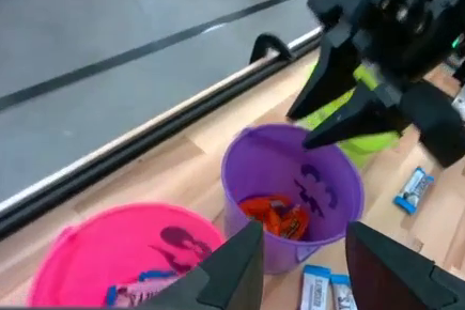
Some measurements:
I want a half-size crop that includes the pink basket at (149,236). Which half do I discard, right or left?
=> right
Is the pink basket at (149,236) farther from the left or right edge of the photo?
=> right
